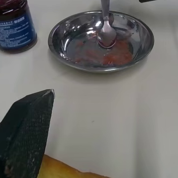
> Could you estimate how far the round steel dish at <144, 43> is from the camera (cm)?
25.4 centimetres.
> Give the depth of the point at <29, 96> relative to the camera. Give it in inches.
3.4 inches.
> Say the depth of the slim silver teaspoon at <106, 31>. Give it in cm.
27.9 centimetres.
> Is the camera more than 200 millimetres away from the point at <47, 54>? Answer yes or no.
Yes.
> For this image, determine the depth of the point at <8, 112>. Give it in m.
0.074 metres.
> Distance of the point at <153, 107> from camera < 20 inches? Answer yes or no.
Yes.
